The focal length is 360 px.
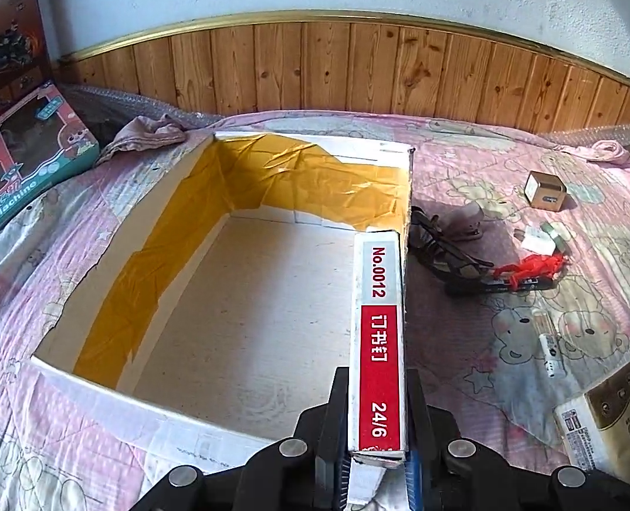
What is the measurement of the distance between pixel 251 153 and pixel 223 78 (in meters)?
0.39

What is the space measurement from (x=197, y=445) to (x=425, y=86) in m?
0.71

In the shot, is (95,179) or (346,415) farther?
(95,179)

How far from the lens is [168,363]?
0.31m

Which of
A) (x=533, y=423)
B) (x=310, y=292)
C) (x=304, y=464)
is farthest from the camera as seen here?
(x=310, y=292)

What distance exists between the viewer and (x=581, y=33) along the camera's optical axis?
49.4 centimetres

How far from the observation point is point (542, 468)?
0.683 ft

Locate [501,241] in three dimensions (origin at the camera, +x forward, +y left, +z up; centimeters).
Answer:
(42.0, -23.8, 2.2)

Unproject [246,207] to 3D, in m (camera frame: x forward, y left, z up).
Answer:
(0.453, 0.088, 0.061)

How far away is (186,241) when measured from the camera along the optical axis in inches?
14.81

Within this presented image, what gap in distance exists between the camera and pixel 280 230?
1.459 feet

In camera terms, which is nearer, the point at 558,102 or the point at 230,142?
the point at 230,142

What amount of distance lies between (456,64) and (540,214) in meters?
0.35

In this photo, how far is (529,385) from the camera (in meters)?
0.27

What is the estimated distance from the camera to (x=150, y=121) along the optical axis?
2.218 ft

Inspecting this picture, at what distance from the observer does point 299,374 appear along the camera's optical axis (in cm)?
29.7

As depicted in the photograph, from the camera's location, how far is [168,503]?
0.06m

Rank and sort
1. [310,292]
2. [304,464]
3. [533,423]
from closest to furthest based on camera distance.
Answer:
[304,464] < [533,423] < [310,292]

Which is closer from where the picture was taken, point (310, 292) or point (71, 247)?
point (310, 292)

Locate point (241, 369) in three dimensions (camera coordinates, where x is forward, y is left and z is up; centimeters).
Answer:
(30.3, 6.7, -9.8)

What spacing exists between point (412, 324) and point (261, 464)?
0.923 feet

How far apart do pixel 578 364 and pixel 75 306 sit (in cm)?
44.8

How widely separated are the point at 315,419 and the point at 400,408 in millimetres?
24
